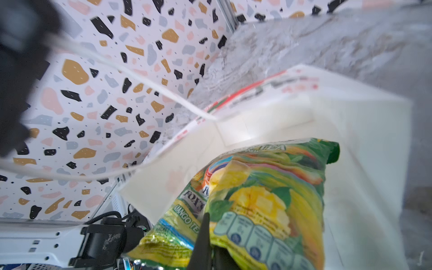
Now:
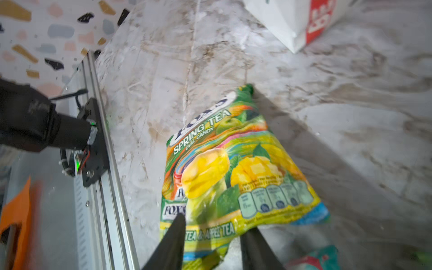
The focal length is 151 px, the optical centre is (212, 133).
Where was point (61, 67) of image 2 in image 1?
[107, 181]
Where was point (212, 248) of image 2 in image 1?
moved
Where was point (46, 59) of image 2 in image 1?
[97, 179]
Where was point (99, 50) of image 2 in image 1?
[136, 161]
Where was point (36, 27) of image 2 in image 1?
[97, 159]
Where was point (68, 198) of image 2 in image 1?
out of view
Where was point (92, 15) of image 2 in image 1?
[134, 141]
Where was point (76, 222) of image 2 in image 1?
out of view
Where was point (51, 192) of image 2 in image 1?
out of view
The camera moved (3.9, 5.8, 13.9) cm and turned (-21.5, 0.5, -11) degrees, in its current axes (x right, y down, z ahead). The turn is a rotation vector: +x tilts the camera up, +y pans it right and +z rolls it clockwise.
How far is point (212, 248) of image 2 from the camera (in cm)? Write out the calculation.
In image 1: it moved, so can't triangulate
Depth by eye ≈ 8.1 cm
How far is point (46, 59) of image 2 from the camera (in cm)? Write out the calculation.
In image 1: (97, 179)
Lens distortion: small
Corrected for the turn = (97, 179) rotated by (21.5, -0.5, 11) degrees = (95, 99)
Disparity in x = 95 − 46 = 49 px
Pixels from centre = 95 − 212 = -117 px
Depth = (focal length × move right − pixels from centre × move ahead) / disparity = (151 × 3.9 − (-117) × 13.9) / 49 = (588.9 − (-1626.3)) / 49 = 2215.2 / 49 = 45.2 cm
